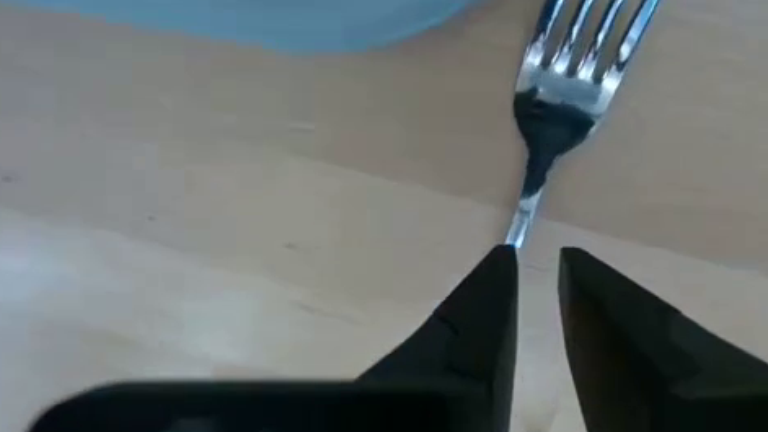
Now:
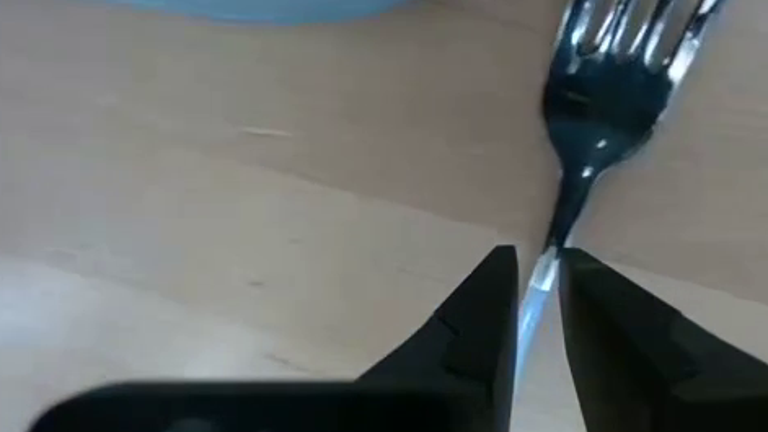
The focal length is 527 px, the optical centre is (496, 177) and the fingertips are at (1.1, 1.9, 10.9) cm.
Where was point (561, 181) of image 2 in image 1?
[528, 164]
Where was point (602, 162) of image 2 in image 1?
[558, 149]
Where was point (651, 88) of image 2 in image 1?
[593, 96]
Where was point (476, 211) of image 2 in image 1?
[461, 186]
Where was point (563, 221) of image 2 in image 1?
[530, 193]
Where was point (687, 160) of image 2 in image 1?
[623, 146]
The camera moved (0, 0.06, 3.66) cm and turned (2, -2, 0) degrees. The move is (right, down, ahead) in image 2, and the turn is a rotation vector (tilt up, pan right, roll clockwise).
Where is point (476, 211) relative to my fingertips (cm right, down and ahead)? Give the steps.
Same point in image 1: (461, 186)
Lens distortion: small
Without the rotation = (461, 186) rotated by (-2, 2, 0) degrees = (479, 204)
Disparity in y = 204 - 211 = -7 px, too small to triangulate
Depth by eye: about 11.8 cm
Right of the camera = (x - centre x) * depth / focal length = (476 - 496) * 11.8 / 527 = -0.4 cm
Down from the camera = (y - centre y) * depth / focal length = (211 - 177) * 11.8 / 527 = 0.8 cm
From the fingertips = (right, down, depth) - fingertips = (-0.4, 0.8, 11.8) - (1.1, 1.9, 10.9) = (-1.5, -1.1, 0.9) cm
Between the fingers? maybe
